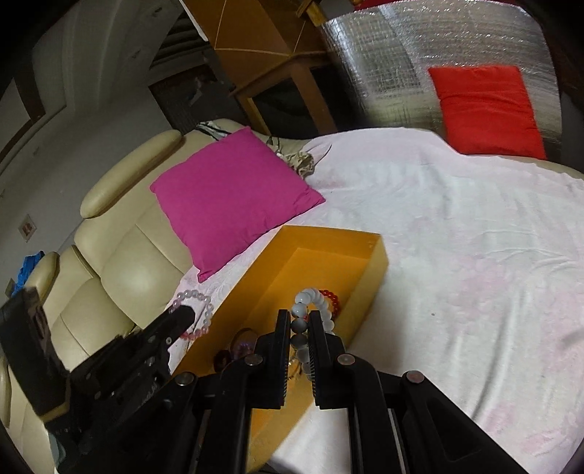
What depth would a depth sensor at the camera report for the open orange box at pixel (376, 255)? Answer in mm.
~273 millimetres
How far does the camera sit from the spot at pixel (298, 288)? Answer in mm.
~369 millimetres
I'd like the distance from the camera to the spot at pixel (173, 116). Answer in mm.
~3566 millimetres
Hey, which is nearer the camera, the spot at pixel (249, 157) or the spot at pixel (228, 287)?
the spot at pixel (228, 287)
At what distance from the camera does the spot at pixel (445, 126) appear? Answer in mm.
~577 millimetres
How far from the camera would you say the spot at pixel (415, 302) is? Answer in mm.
~253 millimetres
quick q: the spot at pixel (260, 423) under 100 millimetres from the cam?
no
